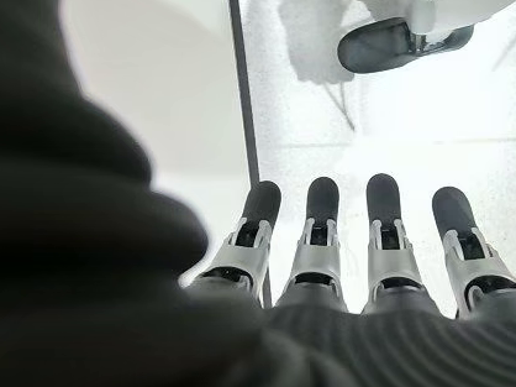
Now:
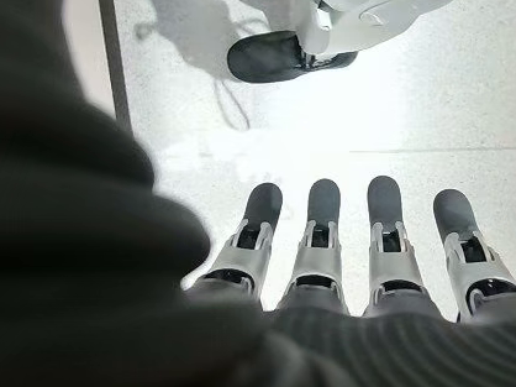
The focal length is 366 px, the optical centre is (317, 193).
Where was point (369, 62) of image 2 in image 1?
[486, 41]
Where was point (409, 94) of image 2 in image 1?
out of view
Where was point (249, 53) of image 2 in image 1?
[359, 43]
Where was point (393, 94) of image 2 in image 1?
[513, 76]
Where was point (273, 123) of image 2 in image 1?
[380, 111]
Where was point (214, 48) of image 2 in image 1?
[325, 42]
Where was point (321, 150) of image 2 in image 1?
[429, 138]
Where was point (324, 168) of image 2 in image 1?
[431, 157]
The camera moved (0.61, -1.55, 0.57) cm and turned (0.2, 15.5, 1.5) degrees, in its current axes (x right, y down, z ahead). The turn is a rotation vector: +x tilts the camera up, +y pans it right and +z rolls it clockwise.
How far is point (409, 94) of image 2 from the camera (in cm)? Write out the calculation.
In image 1: out of view, so can't triangulate
Estimated depth ≈ 55.7 cm
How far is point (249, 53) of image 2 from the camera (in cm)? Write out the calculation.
In image 1: (359, 43)
Lens distortion: small
Corrected for the turn = (359, 43) rotated by (-0.2, -15.5, -1.5) degrees = (255, 44)
Parallax in y = 44 − 53 = -9 px, too small to triangulate
Estimated depth ≈ 49.8 cm
